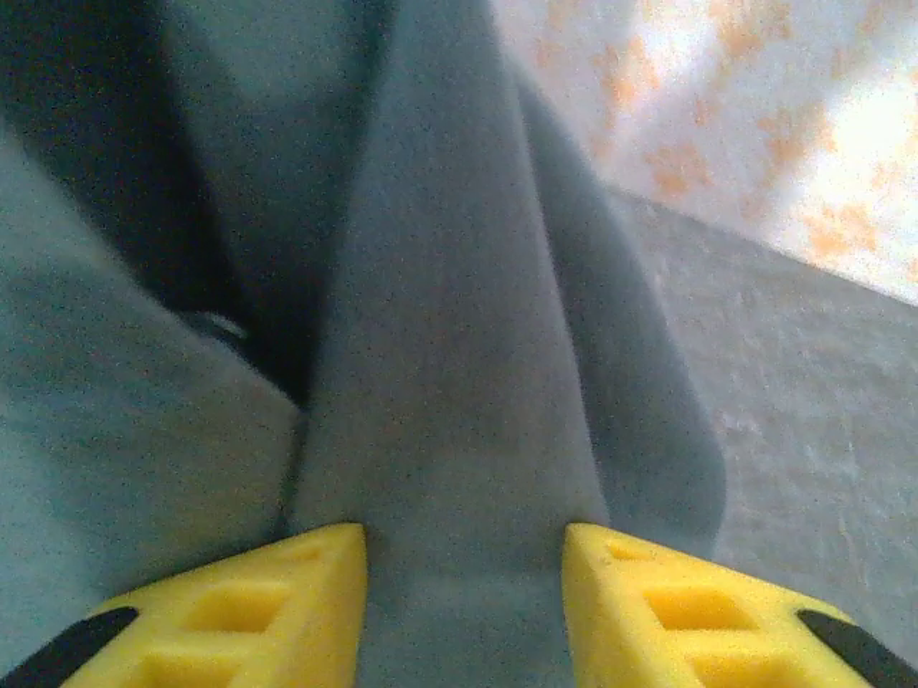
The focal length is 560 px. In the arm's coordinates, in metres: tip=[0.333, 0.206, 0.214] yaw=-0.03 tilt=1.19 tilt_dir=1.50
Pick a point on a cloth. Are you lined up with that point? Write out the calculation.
Cloth: at (339, 179)
Where the gripper would land, going straight down: (467, 550)
Error right in the picture ≈ -0.024 m
Error up in the picture ≈ 0.031 m
Picture right, in the arm's axes = (cos(yaw), sin(yaw)) = (cos(-0.03), sin(-0.03)) = (1.000, -0.030)
Picture up, in the arm's axes = (-sin(yaw), cos(yaw)) = (0.030, 1.000)
Move = error right × picture right + error up × picture up = -0.024 × (1.000, -0.030) + 0.031 × (0.030, 1.000) = (-0.023, 0.032) m
Goal = tip + move = (0.333, 0.206) + (-0.023, 0.032) = (0.310, 0.238) m
Distance to move = √((-0.023)² + 0.032²) = 0.039 m
Lined up (within 0.02 m)? 0.039 ≥ 0.02, so no
